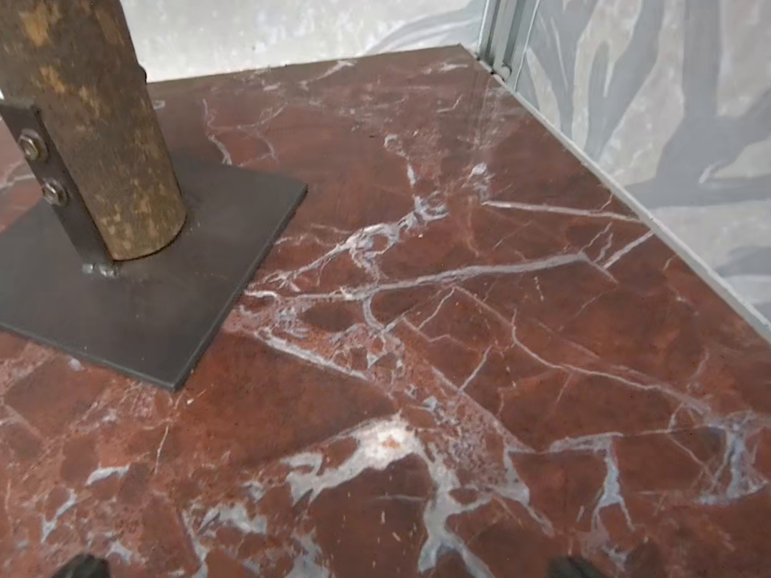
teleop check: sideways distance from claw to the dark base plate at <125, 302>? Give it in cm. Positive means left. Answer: +9.8
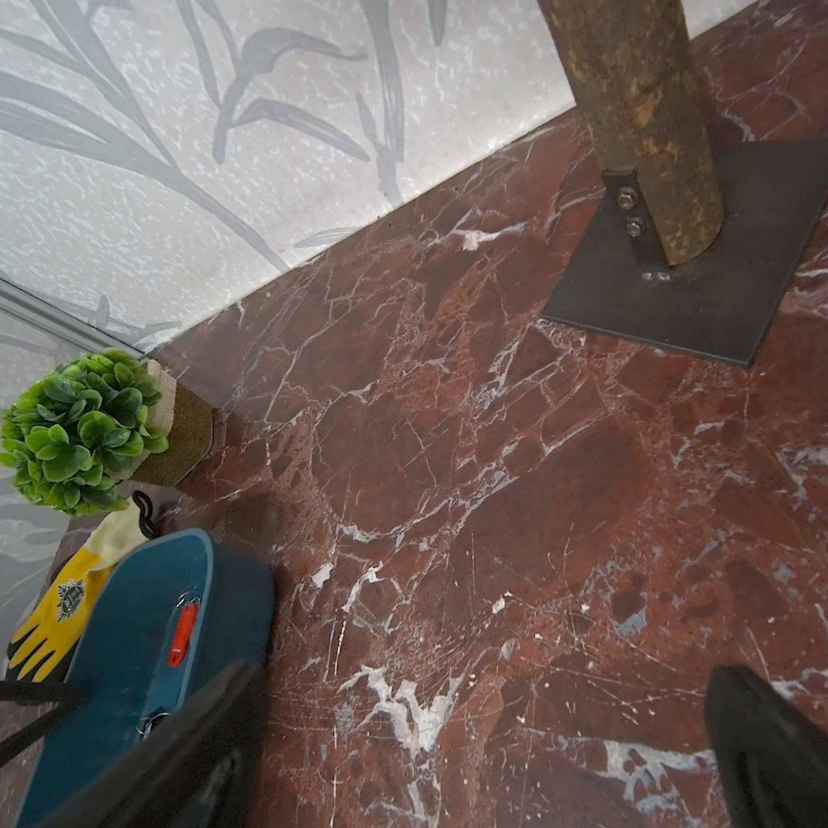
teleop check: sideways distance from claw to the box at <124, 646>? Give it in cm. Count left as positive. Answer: +30.4
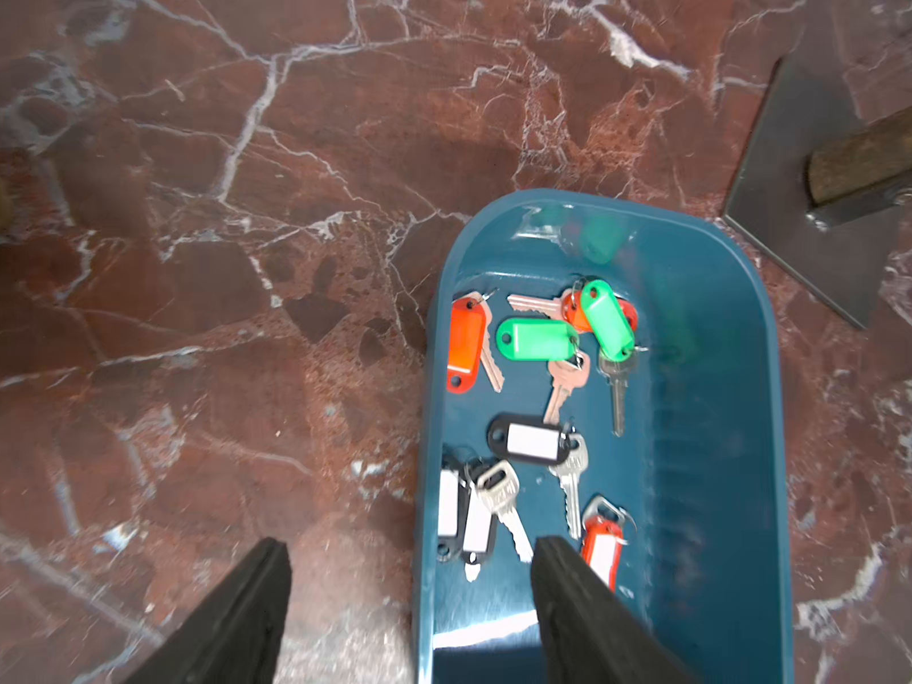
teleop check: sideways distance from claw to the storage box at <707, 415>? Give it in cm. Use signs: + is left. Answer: -16.1
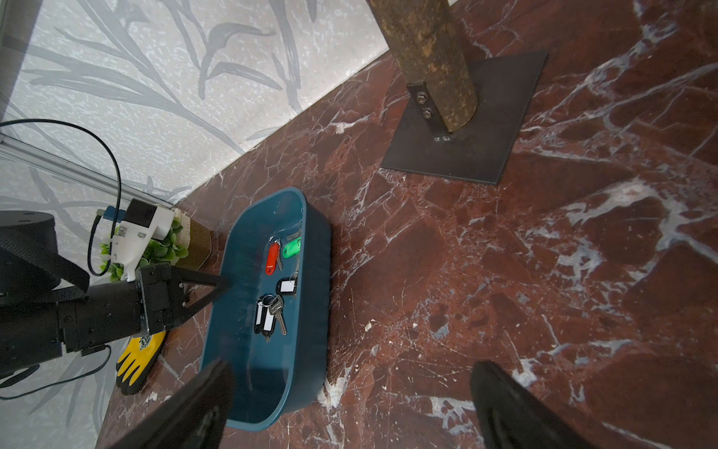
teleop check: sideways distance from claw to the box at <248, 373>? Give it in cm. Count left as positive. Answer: +14.3
